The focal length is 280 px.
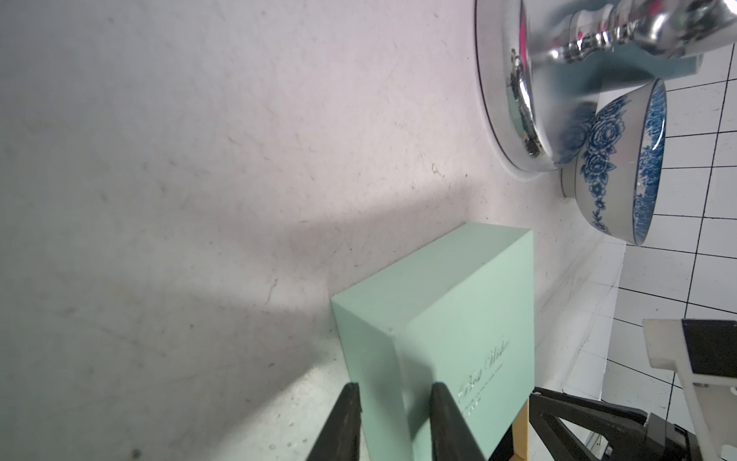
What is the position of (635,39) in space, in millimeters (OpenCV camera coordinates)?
(147, -98, 149)

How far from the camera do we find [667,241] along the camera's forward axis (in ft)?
1.65

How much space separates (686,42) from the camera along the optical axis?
13.7 cm

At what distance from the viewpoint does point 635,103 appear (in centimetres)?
18.8

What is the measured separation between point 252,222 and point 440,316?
65 millimetres

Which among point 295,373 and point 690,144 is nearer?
point 295,373

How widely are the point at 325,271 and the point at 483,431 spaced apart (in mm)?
95

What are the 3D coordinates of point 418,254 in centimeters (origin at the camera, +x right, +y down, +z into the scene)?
(2.3, 1.0, 12.5)

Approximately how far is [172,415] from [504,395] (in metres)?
0.13

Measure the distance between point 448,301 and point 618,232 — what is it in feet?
0.68

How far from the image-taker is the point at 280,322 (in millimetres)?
94

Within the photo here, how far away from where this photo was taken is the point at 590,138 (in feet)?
0.68

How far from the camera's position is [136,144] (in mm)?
67

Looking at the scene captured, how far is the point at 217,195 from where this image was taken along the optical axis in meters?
0.08

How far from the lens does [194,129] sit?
7.3 centimetres

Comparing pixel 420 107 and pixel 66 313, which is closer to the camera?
pixel 66 313

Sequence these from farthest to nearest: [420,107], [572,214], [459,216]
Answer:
[572,214]
[459,216]
[420,107]

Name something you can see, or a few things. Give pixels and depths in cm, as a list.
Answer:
- drawer-style jewelry box (463,315): 9.8 cm
